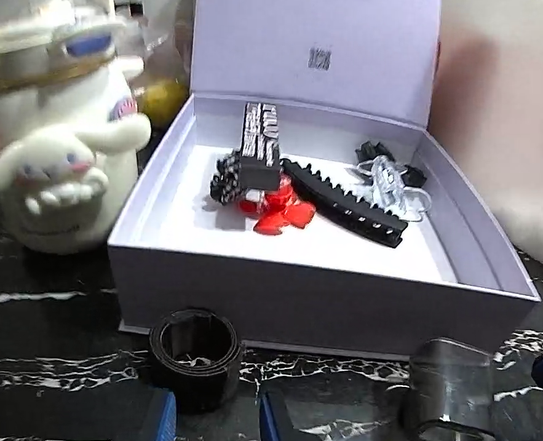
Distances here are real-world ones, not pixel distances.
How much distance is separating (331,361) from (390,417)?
0.044 meters

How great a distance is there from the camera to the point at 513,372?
196mm

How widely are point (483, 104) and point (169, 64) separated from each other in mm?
305

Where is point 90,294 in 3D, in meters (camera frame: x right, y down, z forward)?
(-0.106, 0.041, 0.200)

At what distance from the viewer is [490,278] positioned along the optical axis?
215mm

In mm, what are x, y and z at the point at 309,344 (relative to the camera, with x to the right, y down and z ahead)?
(21, 63, 187)

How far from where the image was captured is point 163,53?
32.7 centimetres

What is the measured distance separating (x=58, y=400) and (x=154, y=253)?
87 millimetres

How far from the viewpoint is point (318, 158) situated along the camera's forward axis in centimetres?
36.7

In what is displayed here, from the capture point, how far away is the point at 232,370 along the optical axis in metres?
0.150

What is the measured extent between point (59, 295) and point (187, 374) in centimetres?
11.2

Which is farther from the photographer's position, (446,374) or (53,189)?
(53,189)

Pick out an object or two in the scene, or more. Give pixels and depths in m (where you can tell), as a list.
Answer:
- short black ring (195, 365)
- long black carton (260, 143): 0.255 m
- black marbled counter (19, 380): 0.146 m
- white jug (56, 134): 0.160 m
- open white box (277, 288): 0.164 m
- black toothed hair clip (351, 202): 0.279 m

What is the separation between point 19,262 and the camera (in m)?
0.213

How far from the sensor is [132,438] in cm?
8.1

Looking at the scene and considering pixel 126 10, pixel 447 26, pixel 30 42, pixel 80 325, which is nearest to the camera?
pixel 30 42

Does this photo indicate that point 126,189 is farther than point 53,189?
Yes

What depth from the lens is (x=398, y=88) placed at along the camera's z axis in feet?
1.088
